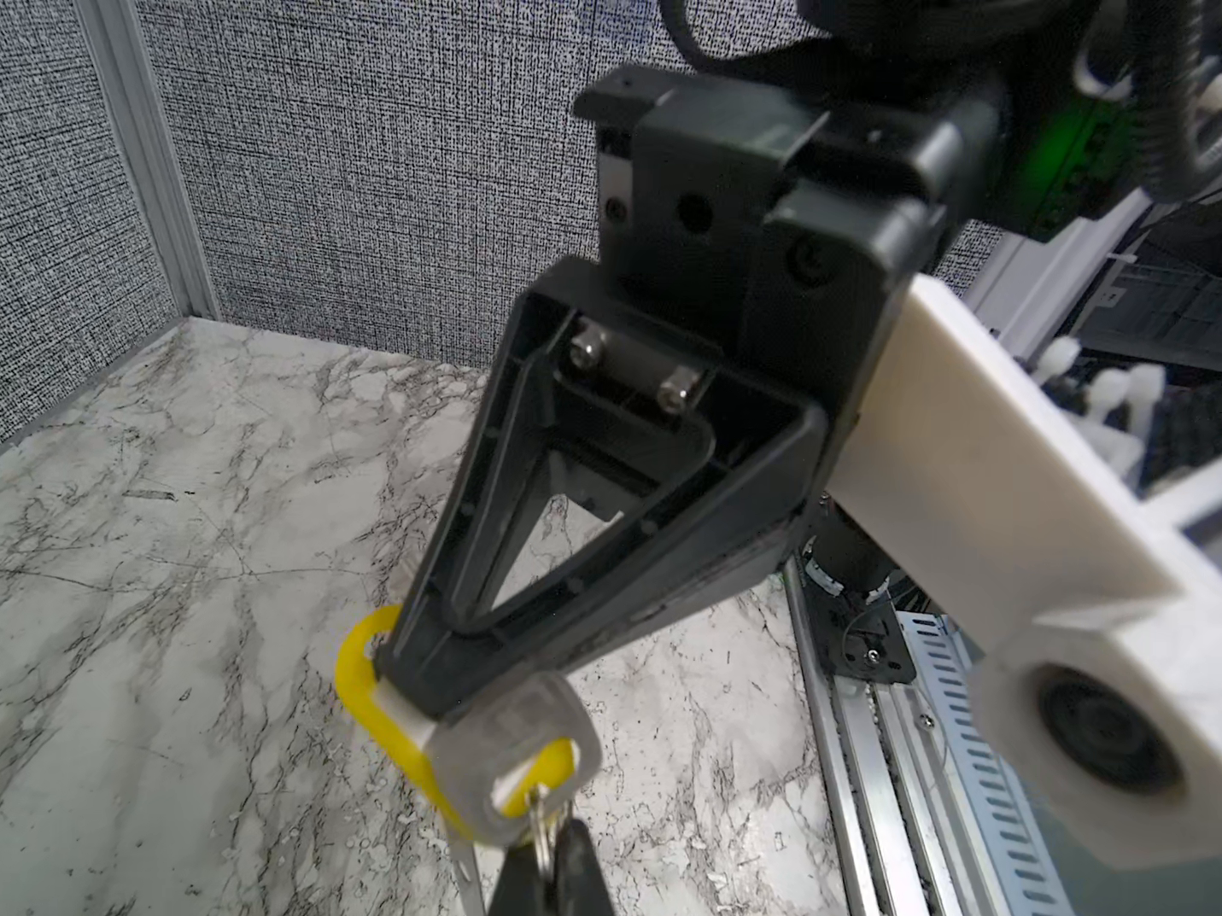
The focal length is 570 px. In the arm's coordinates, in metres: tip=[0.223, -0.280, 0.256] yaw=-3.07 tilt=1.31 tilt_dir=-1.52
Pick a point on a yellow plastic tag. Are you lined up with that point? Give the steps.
Yellow plastic tag: at (399, 737)
Where the gripper would land if lowered straight down: (540, 857)
Error right in the image ≈ -0.025 m
Error up in the image ≈ 0.015 m
Image right, in the arm's axes = (cos(yaw), sin(yaw)) = (cos(-3.07), sin(-3.07)) = (-0.997, -0.072)
Image up, in the arm's axes = (-sin(yaw), cos(yaw)) = (0.072, -0.997)
Move = error right × image right + error up × image up = -0.025 × (-0.997, -0.072) + 0.015 × (0.072, -0.997) = (0.026, -0.013) m
Goal = tip + move = (0.223, -0.280) + (0.026, -0.013) = (0.249, -0.293) m
Distance to move = √(0.026² + (-0.013)²) = 0.029 m
Lined up (within 0.02 m)? 0.029 ≥ 0.02, so no
